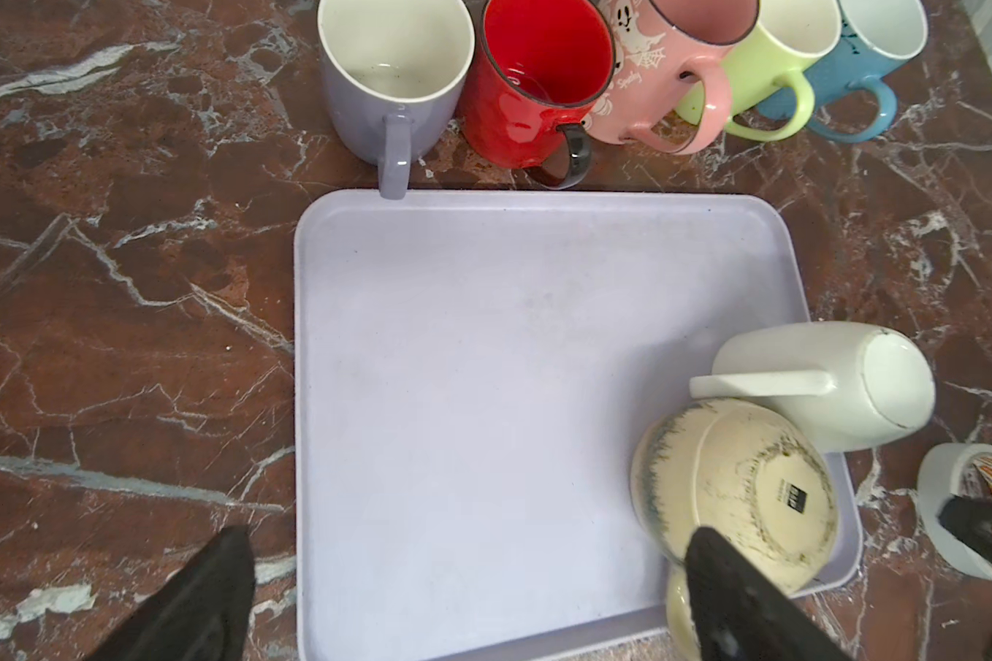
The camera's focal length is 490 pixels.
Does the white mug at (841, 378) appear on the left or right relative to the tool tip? Right.
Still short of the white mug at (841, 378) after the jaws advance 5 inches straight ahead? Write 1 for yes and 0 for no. 1
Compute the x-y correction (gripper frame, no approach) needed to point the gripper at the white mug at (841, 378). Right 8.2 inches, then down 3.3 inches.
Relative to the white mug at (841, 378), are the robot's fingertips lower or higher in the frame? Lower.
